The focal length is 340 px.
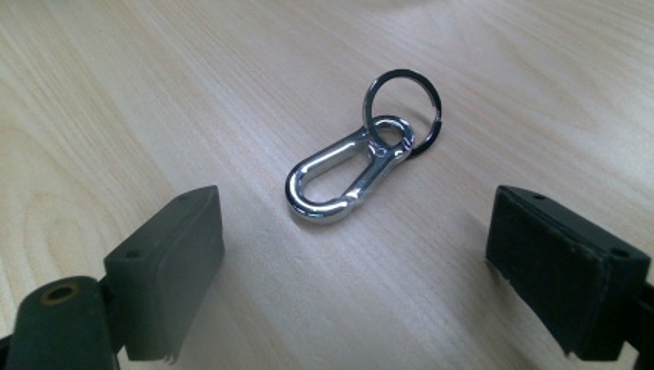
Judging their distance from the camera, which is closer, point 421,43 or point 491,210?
point 491,210

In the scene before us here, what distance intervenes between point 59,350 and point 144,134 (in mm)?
93

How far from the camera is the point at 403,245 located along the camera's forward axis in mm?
103

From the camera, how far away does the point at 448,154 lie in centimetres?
11.9

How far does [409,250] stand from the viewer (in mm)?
103

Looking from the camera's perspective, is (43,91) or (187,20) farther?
(187,20)

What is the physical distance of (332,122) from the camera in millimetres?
126

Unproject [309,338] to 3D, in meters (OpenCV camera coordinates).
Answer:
(-0.005, 0.042, 0.091)

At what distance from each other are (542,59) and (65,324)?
177 mm

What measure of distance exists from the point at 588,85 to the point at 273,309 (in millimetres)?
149

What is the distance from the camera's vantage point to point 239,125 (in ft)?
0.413

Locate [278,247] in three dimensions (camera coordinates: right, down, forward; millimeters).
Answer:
(-15, 19, 103)

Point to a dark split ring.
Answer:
[403,107]

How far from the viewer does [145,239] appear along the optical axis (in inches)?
2.51

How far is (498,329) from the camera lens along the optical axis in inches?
3.62

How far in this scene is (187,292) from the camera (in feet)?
0.229

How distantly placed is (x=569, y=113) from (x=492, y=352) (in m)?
0.096

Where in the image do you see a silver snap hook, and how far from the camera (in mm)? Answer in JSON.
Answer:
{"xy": [343, 178], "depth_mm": 115}

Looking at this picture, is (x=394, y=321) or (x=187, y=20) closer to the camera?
(x=394, y=321)
